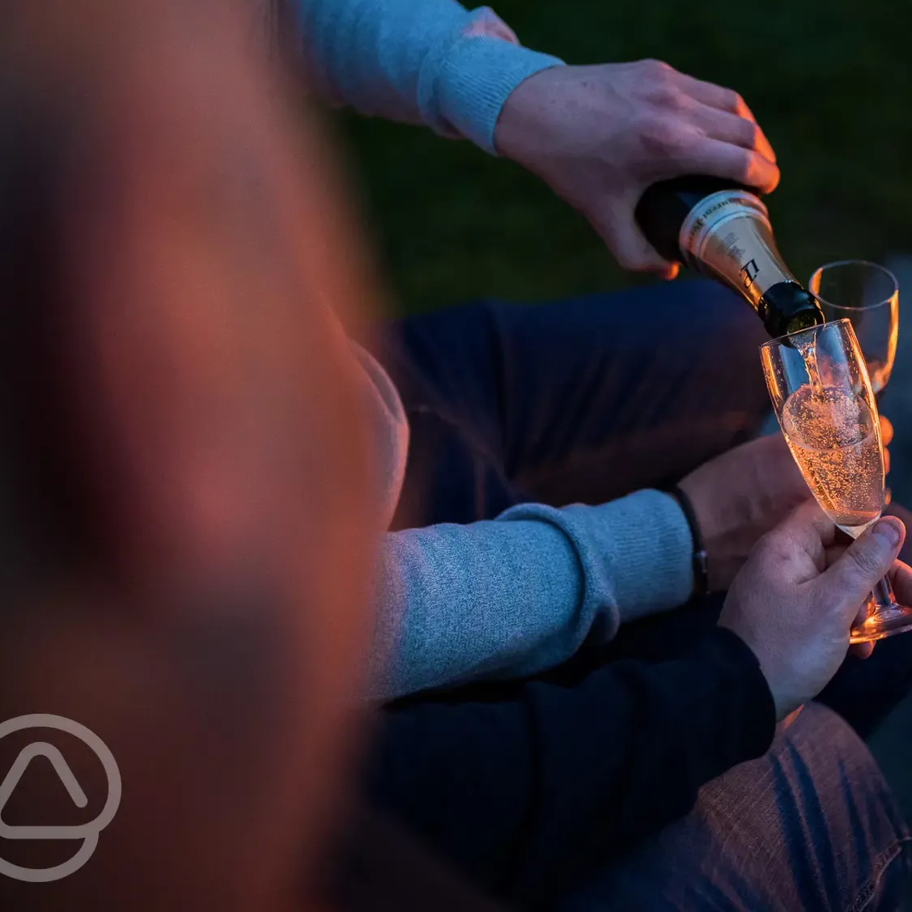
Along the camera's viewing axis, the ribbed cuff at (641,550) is 43.0 inches out.
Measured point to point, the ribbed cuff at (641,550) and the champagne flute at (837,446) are 5.7 inches apart.
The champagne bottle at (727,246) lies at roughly 42.7 inches from the camera.
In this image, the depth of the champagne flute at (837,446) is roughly 41.1 inches.
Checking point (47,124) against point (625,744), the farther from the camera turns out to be point (625,744).
